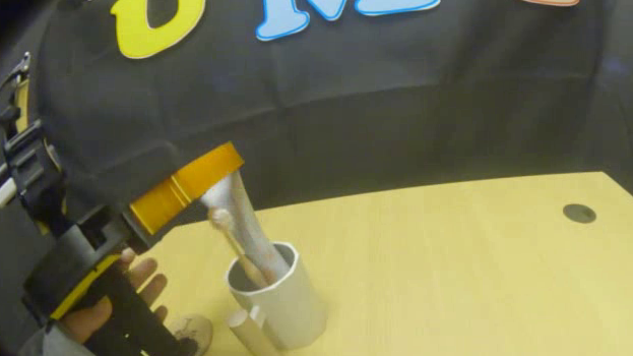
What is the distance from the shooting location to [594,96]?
1.534 feet

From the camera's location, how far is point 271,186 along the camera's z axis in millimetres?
760

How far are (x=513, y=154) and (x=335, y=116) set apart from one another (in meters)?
0.372

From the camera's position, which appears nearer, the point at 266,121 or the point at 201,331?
the point at 201,331

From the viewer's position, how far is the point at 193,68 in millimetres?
698

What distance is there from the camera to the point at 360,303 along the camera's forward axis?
347mm

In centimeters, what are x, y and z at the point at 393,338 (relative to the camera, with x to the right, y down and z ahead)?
(7.1, 18.1, 28.5)

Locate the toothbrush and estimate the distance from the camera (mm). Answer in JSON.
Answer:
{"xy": [248, 265], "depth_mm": 282}

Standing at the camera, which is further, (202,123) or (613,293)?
(202,123)

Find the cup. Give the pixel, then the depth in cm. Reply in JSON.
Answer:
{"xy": [287, 308], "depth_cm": 28.5}

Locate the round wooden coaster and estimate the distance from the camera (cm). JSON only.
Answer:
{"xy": [195, 327], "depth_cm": 37.7}

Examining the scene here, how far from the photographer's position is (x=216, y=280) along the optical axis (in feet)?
1.534

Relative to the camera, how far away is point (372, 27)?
1.877 ft

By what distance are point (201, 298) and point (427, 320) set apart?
1.064ft

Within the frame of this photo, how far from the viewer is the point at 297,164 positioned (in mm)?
724

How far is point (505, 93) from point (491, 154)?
0.149 metres

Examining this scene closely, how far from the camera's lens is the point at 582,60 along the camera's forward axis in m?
0.455

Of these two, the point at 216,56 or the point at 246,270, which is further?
the point at 216,56

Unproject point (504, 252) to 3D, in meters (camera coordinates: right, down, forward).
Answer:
(0.235, 0.101, 0.351)

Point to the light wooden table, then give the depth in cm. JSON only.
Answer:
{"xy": [505, 308], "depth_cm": 27.0}

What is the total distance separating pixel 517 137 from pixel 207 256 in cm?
63.7
